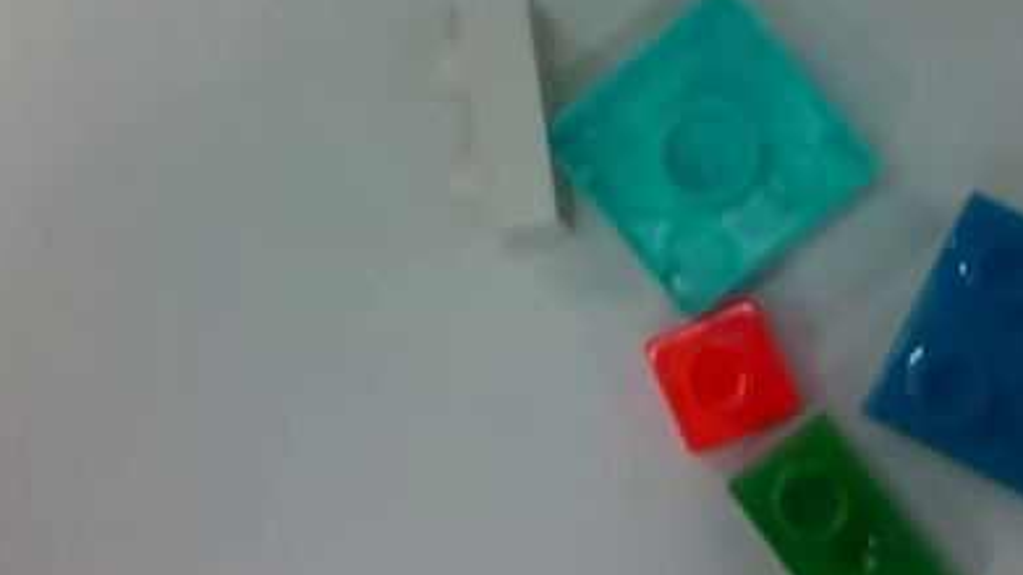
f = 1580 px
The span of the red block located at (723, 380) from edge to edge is 1.5 cm.
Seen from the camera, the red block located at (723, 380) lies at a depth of 20.3 cm.
